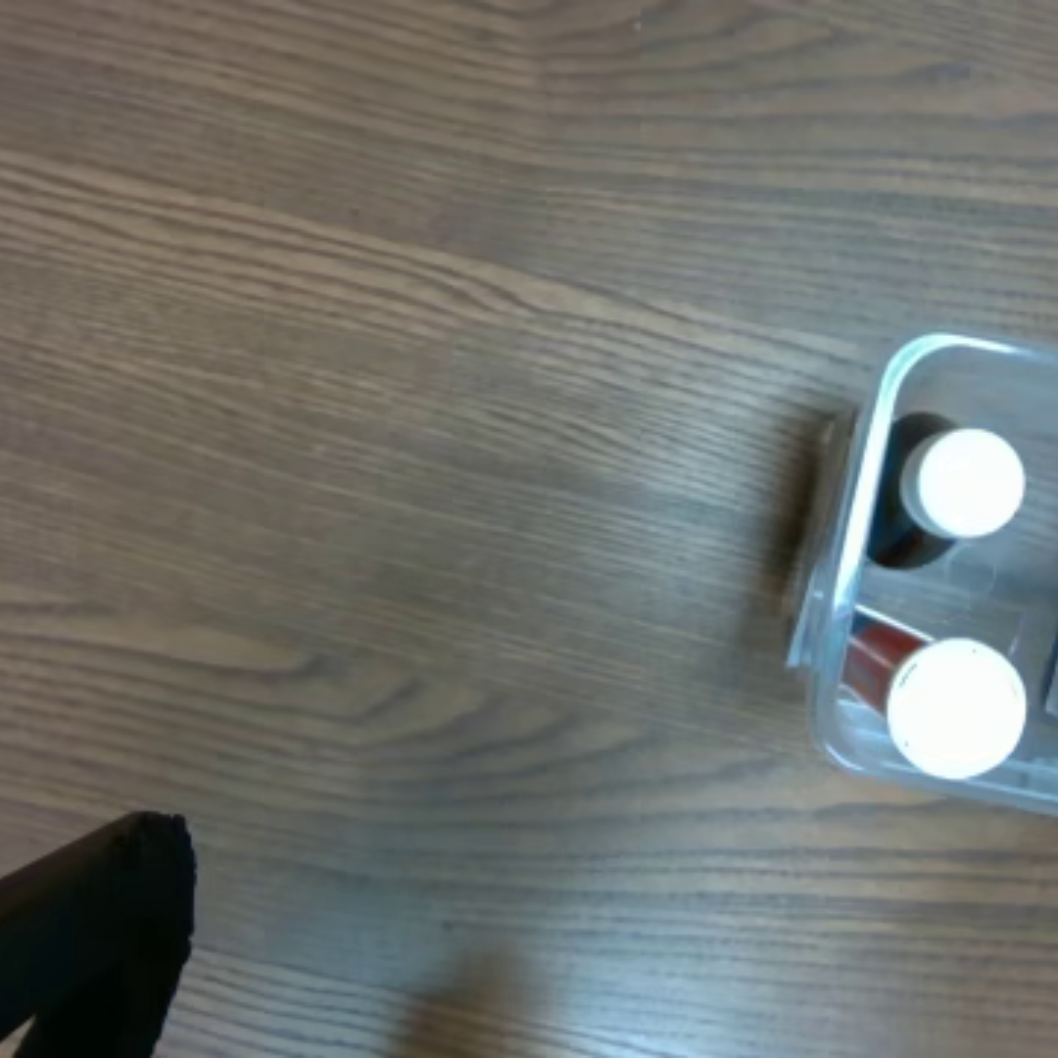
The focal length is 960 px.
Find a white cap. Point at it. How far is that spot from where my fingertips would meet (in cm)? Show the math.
Where the fingertips would meet: pixel (634, 869), depth ~ 9.5 cm
White cap: pixel (956, 692), depth ~ 23.0 cm
Forward = object depth - fingertip depth = 23.0 - 9.5 = 13.5 cm
Right of the fingertips ~ 7.6 cm
Down from the fingertips ~ 0.5 cm
Straight-line distance = sqrt(forward**2 + right**2 + down**2) = sqrt(13.5**2 + 7.6**2 + 0.5**2) = 15.5 cm
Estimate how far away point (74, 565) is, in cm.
35.8
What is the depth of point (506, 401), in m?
0.365
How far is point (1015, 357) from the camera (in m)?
0.263
